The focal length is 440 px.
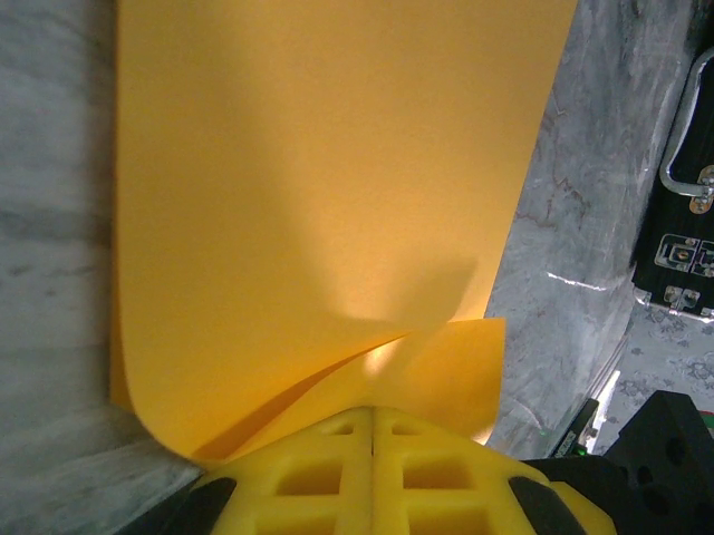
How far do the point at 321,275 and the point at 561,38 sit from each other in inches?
3.78

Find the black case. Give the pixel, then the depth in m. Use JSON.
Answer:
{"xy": [681, 168], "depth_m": 0.332}

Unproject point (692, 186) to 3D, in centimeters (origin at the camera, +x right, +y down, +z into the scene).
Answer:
(24.7, -6.1, 32.4)

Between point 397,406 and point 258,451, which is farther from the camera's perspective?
point 397,406

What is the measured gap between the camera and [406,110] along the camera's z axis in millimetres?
75

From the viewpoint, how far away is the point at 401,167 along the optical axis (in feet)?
0.26

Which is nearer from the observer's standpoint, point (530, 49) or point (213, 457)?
point (213, 457)

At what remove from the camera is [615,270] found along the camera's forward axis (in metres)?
0.32

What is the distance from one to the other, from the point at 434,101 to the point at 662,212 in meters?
0.35

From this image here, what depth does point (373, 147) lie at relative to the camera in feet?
0.23

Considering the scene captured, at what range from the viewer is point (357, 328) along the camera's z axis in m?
0.08

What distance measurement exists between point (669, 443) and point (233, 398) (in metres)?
0.11

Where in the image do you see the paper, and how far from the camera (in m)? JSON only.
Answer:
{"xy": [322, 190], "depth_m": 0.066}

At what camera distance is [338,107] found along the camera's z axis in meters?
0.06

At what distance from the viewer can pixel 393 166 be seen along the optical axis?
0.252ft

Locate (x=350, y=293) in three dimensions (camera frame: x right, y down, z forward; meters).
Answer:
(-0.002, 0.005, 0.078)

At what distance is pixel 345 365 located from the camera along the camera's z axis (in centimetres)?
8.3

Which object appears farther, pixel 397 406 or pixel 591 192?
pixel 591 192

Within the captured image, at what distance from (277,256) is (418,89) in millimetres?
39
